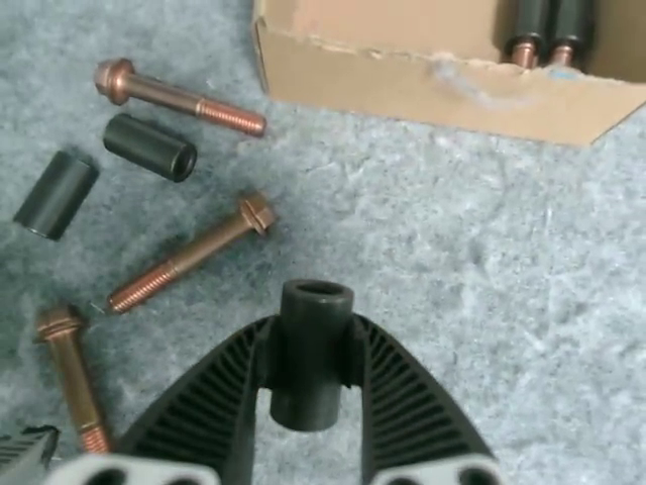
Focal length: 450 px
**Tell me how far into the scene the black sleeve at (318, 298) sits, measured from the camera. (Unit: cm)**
Its depth is about 12cm.

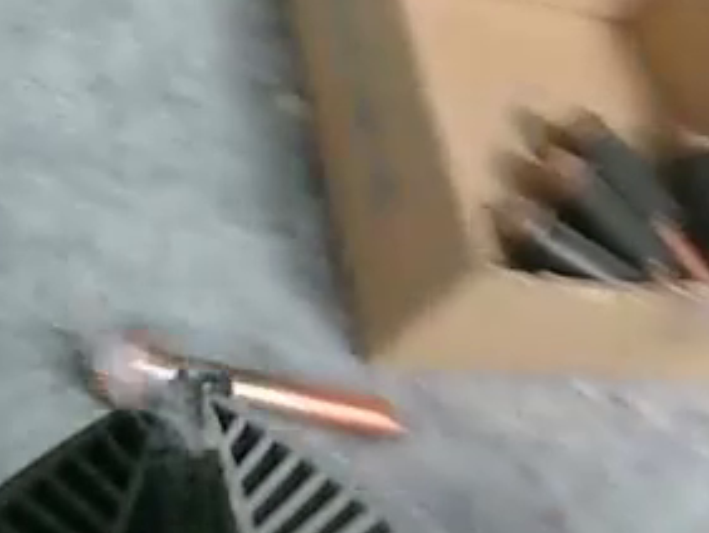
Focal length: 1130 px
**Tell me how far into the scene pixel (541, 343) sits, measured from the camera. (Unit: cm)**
Its depth is about 28cm.

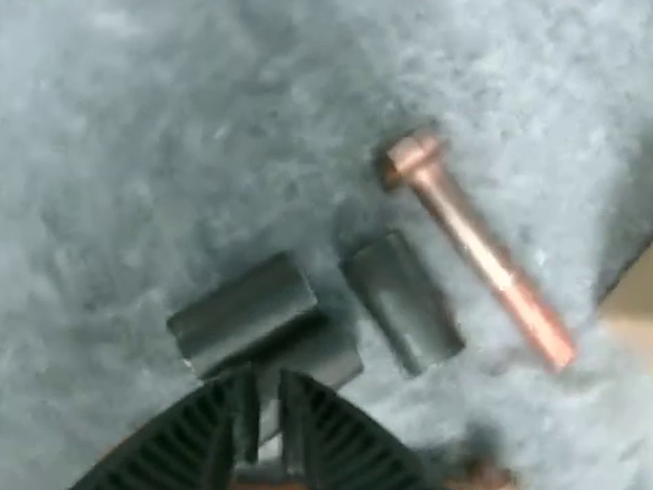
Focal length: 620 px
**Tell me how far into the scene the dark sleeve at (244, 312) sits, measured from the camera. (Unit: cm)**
Its depth is about 14cm.

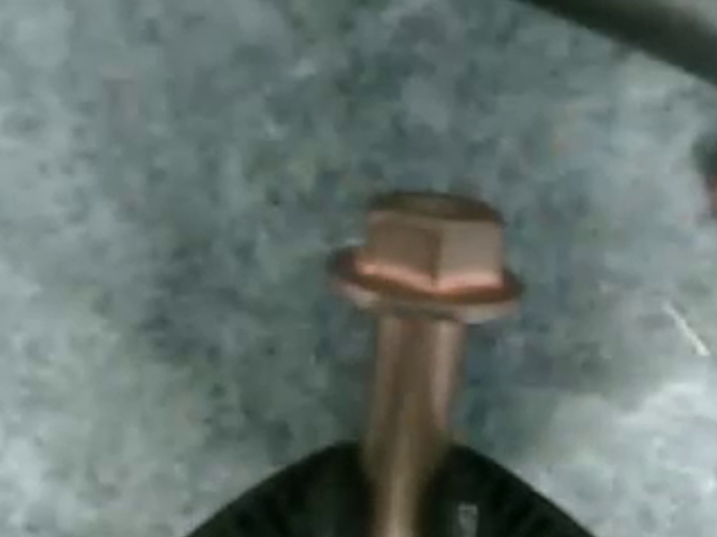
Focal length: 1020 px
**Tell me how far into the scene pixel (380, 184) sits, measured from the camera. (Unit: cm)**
Its depth is about 12cm.

